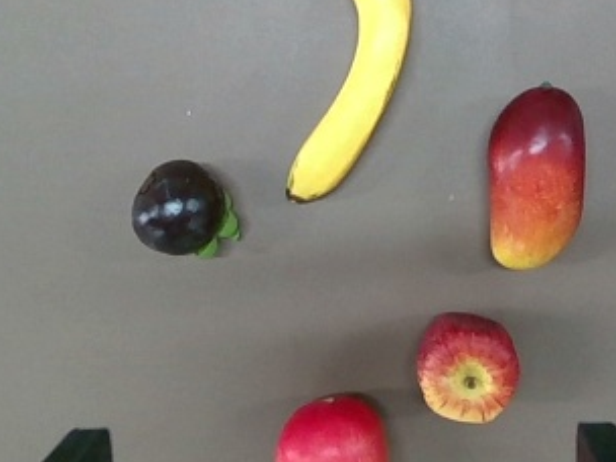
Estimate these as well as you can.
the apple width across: 0.07m
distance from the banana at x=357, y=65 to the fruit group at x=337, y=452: 0.25m
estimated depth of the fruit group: 0.50m
